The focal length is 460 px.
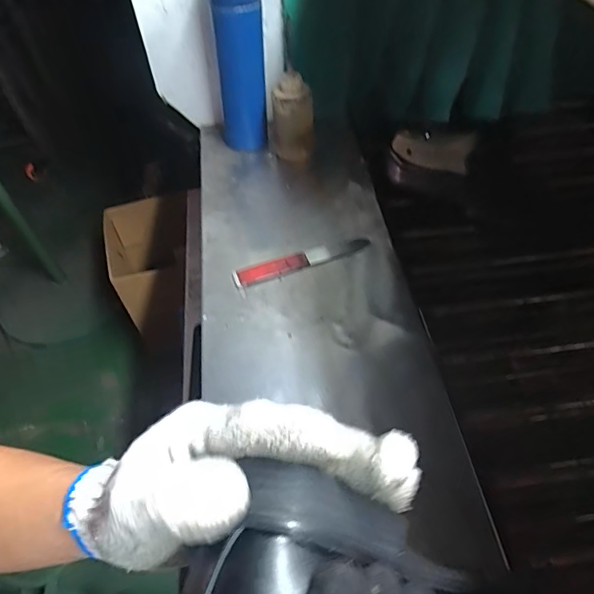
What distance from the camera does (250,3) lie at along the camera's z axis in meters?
0.549

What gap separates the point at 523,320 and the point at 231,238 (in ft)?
1.177

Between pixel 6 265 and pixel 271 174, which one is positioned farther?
pixel 6 265

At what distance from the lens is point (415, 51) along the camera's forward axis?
26.34 inches

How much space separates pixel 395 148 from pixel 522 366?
1.059ft

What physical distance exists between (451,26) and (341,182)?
0.266 meters

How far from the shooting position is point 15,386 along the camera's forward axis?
1.154m

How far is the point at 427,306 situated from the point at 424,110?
1.063 feet

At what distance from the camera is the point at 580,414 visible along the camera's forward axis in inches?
18.36

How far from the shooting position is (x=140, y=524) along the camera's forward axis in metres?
0.197

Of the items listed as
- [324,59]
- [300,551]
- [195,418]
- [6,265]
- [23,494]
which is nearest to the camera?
[300,551]

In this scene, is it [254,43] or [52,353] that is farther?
[52,353]

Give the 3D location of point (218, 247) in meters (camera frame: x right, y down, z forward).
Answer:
(-0.098, -0.061, 0.574)

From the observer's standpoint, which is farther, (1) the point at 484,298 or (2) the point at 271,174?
(2) the point at 271,174

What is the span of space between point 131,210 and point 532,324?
0.971m

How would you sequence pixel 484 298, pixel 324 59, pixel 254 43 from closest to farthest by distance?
pixel 484 298 → pixel 254 43 → pixel 324 59

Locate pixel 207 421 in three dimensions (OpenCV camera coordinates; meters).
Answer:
(-0.042, 0.059, 0.220)

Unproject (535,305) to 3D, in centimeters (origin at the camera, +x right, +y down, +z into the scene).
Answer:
(27.8, 1.0, 54.2)

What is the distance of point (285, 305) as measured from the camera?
1.668ft

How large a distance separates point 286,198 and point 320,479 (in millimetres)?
476

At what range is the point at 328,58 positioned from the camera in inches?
26.54

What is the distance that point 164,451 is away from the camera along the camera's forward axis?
0.216 m

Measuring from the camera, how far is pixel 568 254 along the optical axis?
0.581 metres
